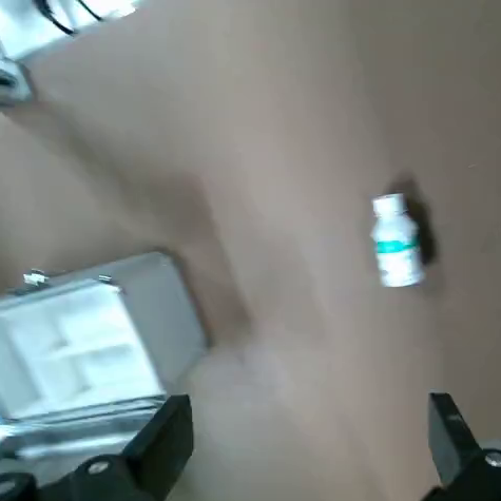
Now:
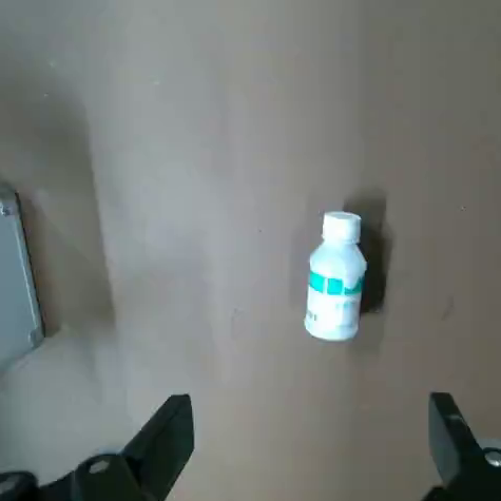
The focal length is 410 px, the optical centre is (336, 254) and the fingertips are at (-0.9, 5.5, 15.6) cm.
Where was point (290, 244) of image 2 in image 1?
[356, 229]
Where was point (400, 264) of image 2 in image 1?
[441, 219]
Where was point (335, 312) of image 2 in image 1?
[401, 264]
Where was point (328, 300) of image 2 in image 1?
[393, 256]
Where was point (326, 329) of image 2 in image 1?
[398, 279]
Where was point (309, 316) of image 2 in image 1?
[383, 274]
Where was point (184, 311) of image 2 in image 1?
[295, 301]
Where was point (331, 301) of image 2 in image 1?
[396, 256]
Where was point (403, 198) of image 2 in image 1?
[428, 172]
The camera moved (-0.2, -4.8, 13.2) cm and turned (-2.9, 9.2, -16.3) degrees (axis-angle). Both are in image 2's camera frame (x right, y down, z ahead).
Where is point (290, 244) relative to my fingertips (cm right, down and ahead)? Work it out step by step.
Same point in image 1: (356, 229)
Lens distortion: small
With the camera's turn undone = (356, 229) rotated by (2.9, -9.2, 16.3) degrees = (300, 206)
Disparity in y = 206 - 244 = -38 px
Pixels from centre = 206 - 254 = -48 px
Depth = (focal length * move down - pixels from centre * move ahead) / disparity = (410 * (-4.8) - (-48) * 13.2) / (-38) = (-1968 - (-633.6)) / (-38) = -1334.4 / (-38) = 35.1 cm
Right of the camera = (x - centre x) * depth / focal length = (290 - 336) * 35.1 / 410 = -3.9 cm
Down from the camera = (y - centre y) * depth / focal length = (244 - 254) * 35.1 / 410 = -0.9 cm
From the fingertips = (right, down, depth) - fingertips = (-3.9, -0.9, 35.1) - (-0.9, 5.5, 15.6) = (-3.0, -6.4, 19.5) cm
If I closed now, would that point be between the fingertips? no
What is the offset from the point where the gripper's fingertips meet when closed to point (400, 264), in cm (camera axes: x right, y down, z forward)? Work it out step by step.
Same point in image 1: (441, 219)
Lens distortion: small
With the camera's turn undone = (441, 219) rotated by (2.9, -9.2, 16.3) degrees = (382, 221)
Disparity in y = 221 - 264 = -43 px
Pixels from centre = 221 - 254 = -33 px
Depth = (focal length * move down - pixels from centre * move ahead) / disparity = (410 * (-4.8) - (-33) * 13.2) / (-43) = (-1968 - (-435.6)) / (-43) = -1532.4 / (-43) = 35.6 cm
Right of the camera = (x - centre x) * depth / focal length = (400 - 336) * 35.6 / 410 = 5.6 cm
Down from the camera = (y - centre y) * depth / focal length = (264 - 254) * 35.6 / 410 = 0.9 cm
From the fingertips = (right, down, depth) - fingertips = (5.6, 0.9, 35.6) - (-0.9, 5.5, 15.6) = (6.5, -4.6, 20.0) cm
If I closed now, would that point be between the fingertips? no
